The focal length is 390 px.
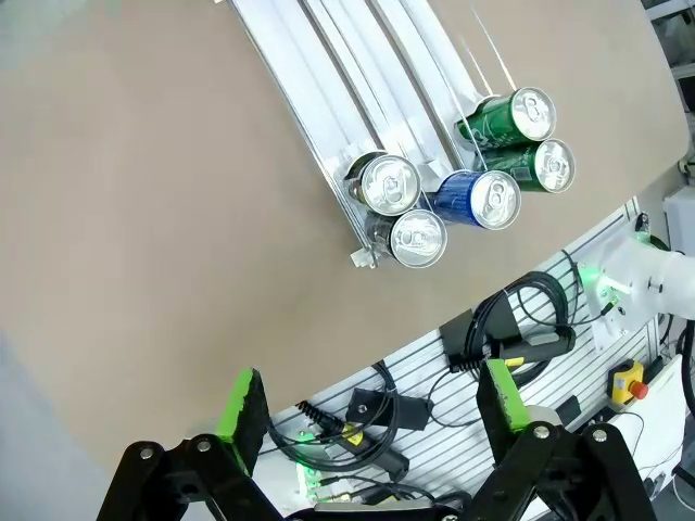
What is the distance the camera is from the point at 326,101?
0.411 meters

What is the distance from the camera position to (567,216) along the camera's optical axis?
19.56 inches

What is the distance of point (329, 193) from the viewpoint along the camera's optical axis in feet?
1.442

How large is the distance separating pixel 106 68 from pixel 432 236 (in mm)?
416

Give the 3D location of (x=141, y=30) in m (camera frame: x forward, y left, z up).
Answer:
(0.362, 0.243, 0.277)

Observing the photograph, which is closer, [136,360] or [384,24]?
[384,24]

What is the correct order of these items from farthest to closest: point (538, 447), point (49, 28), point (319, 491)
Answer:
point (319, 491) → point (49, 28) → point (538, 447)

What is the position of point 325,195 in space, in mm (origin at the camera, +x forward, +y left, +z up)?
(439, 25, 78)

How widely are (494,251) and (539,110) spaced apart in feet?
0.705

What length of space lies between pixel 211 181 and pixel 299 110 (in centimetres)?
12.6

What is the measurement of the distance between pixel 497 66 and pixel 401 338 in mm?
375

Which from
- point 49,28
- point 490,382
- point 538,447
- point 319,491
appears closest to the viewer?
point 538,447

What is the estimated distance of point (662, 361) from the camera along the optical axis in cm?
75.7

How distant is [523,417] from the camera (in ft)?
0.327

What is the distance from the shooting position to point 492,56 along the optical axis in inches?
17.18

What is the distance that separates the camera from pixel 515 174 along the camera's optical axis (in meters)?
0.359

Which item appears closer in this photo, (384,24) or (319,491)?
(384,24)

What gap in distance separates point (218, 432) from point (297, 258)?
1.140 feet

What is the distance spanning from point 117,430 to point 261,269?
319 mm

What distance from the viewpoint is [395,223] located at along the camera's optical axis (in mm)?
329

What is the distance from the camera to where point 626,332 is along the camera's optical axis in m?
0.696

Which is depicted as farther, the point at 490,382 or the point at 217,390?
the point at 217,390

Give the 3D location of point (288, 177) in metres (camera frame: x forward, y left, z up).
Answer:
(0.428, 0.065, 0.097)
